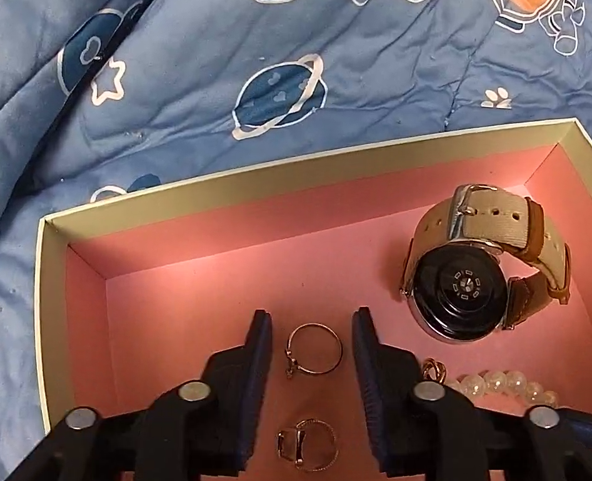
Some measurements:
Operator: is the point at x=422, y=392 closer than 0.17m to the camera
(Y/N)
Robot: Y
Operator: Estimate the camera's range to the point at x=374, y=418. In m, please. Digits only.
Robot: 0.08
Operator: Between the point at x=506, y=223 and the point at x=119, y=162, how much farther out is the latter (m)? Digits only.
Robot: 0.07
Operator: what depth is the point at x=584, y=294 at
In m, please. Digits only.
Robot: 0.14
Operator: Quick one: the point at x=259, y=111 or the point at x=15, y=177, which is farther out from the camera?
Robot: point at x=259, y=111
